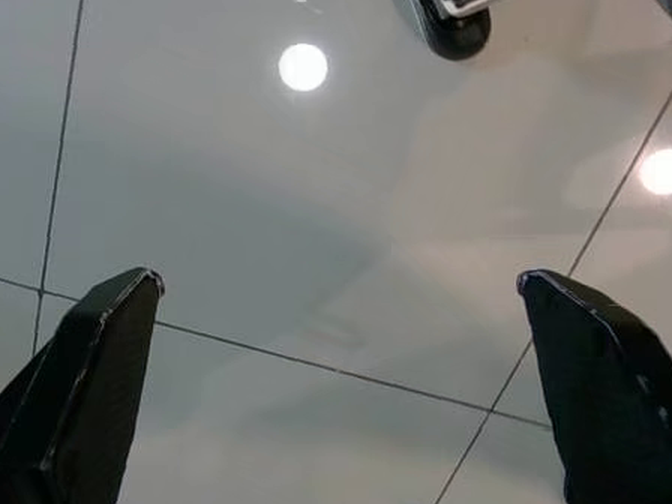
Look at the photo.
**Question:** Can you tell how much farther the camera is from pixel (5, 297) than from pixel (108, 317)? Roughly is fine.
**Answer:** I'd say 663mm.

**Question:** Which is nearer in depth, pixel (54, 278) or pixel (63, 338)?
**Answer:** Should be pixel (63, 338).

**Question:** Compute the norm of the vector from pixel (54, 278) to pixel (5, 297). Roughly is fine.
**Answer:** Estimated: 78mm.

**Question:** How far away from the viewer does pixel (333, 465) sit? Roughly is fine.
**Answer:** Roughly 875mm.

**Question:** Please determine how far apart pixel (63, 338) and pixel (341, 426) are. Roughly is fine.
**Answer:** Around 798mm.

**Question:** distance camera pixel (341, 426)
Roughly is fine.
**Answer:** It's roughly 846mm from the lens.

